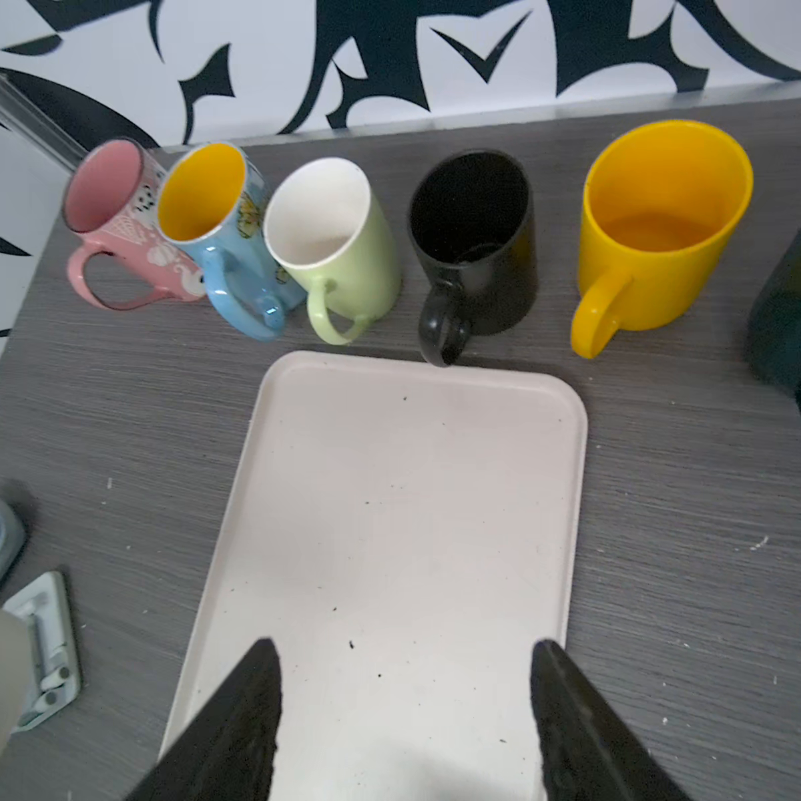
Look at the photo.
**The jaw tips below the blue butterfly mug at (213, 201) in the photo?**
Yes.

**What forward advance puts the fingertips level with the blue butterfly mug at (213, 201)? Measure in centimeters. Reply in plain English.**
The blue butterfly mug is 35.0 centimetres ahead.

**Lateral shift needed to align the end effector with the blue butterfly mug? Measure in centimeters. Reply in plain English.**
Maybe 15.6 centimetres to the left.

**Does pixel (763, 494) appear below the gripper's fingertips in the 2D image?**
No.

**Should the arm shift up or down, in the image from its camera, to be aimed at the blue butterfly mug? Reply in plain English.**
Head up to aim at the blue butterfly mug.

